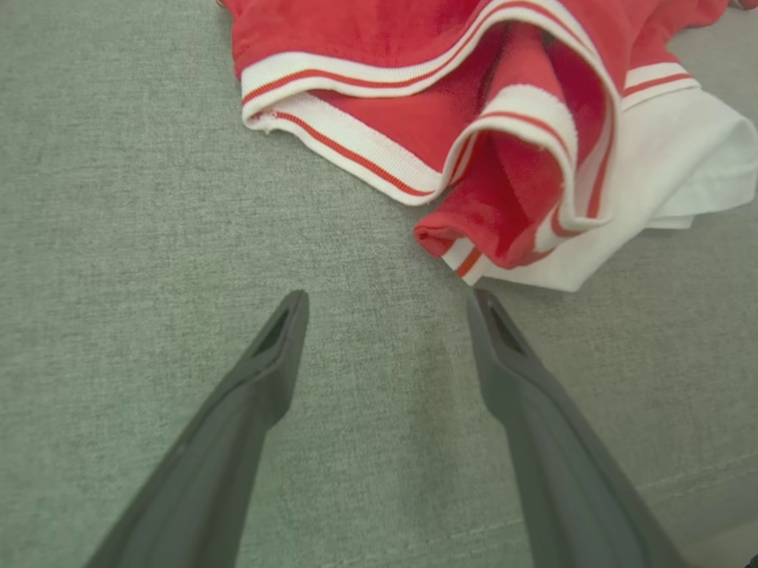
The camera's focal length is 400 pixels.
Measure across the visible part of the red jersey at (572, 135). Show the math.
True size ≈ 17.4 cm
Opposite edges: (293, 135), (757, 135)
Apparent size = 757 - 293 = 464 px
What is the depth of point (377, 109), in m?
0.159
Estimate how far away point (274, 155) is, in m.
0.149
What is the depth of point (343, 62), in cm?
15.8
